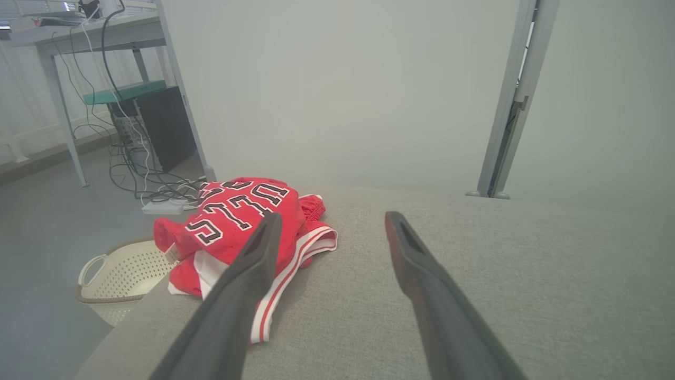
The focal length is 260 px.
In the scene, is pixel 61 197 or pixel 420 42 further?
pixel 61 197

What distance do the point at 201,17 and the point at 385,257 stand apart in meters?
0.82

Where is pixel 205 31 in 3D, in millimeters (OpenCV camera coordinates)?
(-383, -459, 727)

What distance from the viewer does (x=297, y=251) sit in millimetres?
289

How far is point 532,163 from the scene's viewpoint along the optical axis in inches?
25.91

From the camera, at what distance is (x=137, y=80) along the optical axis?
168.8 centimetres

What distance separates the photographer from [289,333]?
0.26 metres

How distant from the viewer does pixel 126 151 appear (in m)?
1.47

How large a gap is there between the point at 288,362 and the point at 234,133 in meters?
0.80

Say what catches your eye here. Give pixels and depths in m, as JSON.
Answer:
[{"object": "desk", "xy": [78, 36], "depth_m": 0.858}]

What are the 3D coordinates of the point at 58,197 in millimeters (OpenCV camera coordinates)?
(-1581, 43, 1394)

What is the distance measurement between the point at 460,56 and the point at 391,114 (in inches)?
8.07

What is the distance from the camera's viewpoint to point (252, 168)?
37.15 inches

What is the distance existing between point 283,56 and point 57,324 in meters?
0.99

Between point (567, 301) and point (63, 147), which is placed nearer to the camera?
point (567, 301)

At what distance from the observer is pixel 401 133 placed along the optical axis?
2.344 feet

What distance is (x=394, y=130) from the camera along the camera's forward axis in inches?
28.26

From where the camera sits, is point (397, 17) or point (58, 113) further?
point (58, 113)
